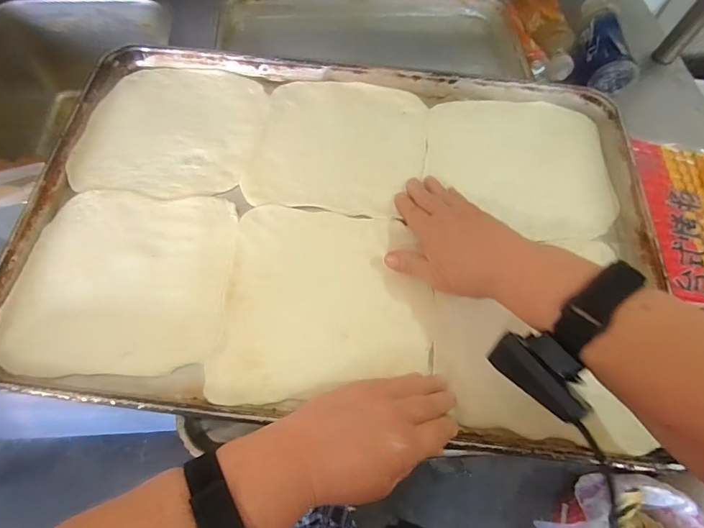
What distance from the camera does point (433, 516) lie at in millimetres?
1197

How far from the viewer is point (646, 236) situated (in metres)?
0.43

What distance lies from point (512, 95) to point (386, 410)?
0.41 m

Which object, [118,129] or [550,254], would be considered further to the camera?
[118,129]

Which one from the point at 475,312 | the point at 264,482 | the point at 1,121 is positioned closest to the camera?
the point at 264,482

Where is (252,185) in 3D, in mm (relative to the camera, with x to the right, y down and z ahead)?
(-106, -82, 440)

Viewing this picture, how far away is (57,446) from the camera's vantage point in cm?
107.9

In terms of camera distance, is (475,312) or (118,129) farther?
(118,129)

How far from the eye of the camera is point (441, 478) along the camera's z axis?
48.18 inches

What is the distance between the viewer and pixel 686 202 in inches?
24.75

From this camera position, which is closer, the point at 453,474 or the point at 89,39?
the point at 89,39

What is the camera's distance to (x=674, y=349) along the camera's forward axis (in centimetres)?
24.9

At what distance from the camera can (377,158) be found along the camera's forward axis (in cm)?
47.8

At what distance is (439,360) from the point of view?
0.38 m

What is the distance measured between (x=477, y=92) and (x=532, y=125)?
0.243ft

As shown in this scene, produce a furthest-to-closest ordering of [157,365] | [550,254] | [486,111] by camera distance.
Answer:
1. [486,111]
2. [157,365]
3. [550,254]

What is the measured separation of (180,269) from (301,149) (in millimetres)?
186

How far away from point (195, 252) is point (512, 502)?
119.7 cm

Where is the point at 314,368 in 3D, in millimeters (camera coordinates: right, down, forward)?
(-33, 91, 365)

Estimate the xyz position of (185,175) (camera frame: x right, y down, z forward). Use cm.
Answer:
(-18.0, -9.6, 44.2)

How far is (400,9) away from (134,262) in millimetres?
517

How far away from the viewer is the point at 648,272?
42.0 cm

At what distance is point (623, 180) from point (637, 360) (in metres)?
0.28
